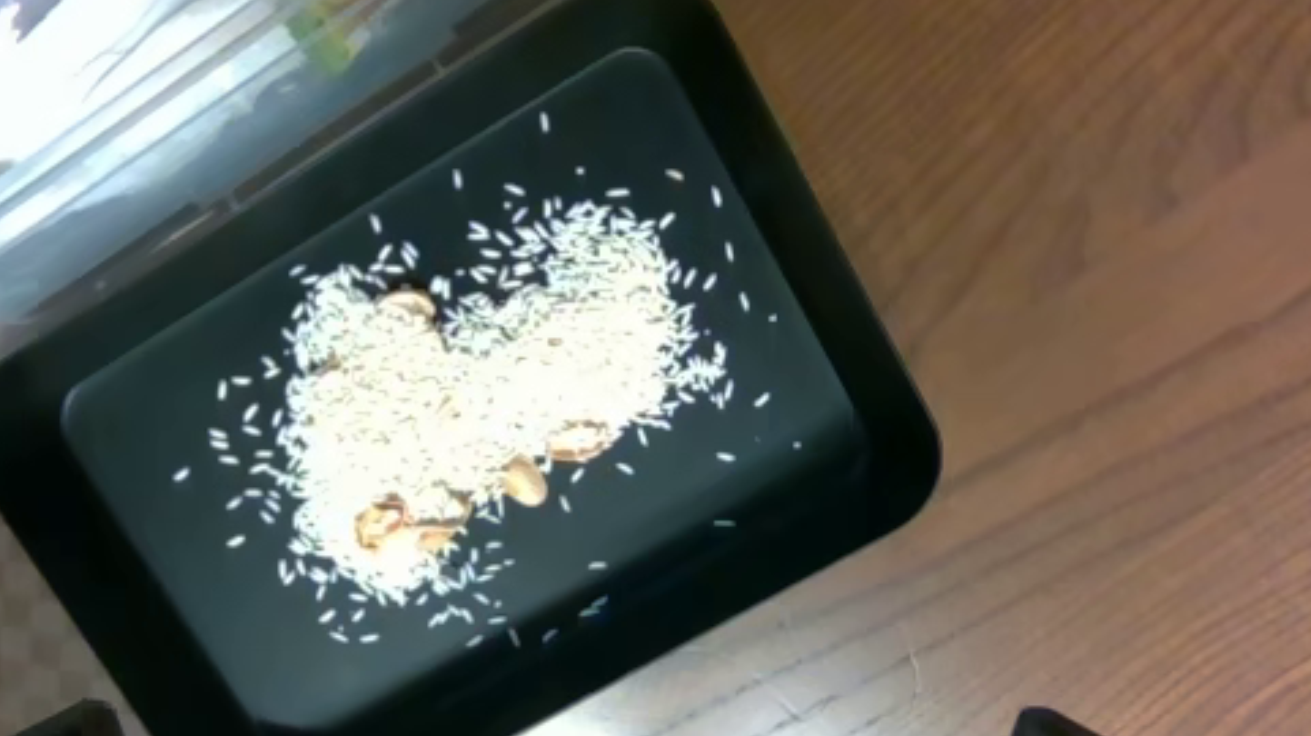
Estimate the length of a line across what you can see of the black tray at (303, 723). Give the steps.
Physical size ≈ 20.0 cm
Edges: (303, 171), (601, 682)
Size in pixels = √((601 - 303)² + (682 - 171)²) = 592 px
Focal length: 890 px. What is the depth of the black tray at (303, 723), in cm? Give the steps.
Distance = focal length · physical size / size in pixels = 890 · 20.0 / 592 = 30.1 cm
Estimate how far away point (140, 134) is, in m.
0.280
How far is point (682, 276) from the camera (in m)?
0.302
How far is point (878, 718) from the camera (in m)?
0.328
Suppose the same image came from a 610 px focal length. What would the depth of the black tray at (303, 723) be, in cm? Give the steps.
Distance = focal length · physical size / size in pixels = 610 · 20.0 / 592 = 20.6 cm
